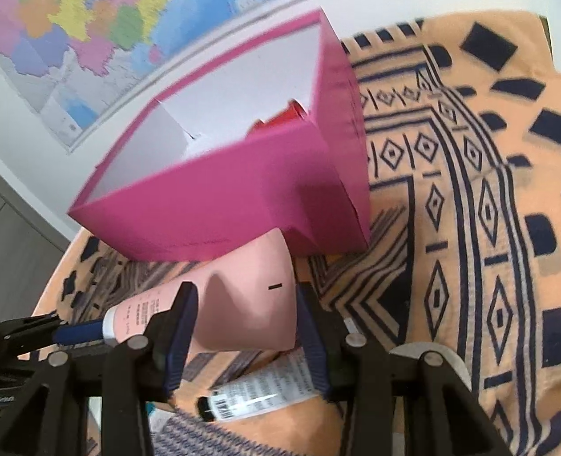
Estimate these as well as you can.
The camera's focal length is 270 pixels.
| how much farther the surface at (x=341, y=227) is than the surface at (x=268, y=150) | 4.1 centimetres. |
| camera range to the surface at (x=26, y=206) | 94.8 centimetres. |
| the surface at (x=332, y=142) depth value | 12.2 centimetres. |
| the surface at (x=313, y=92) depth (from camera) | 11.5 centimetres. |
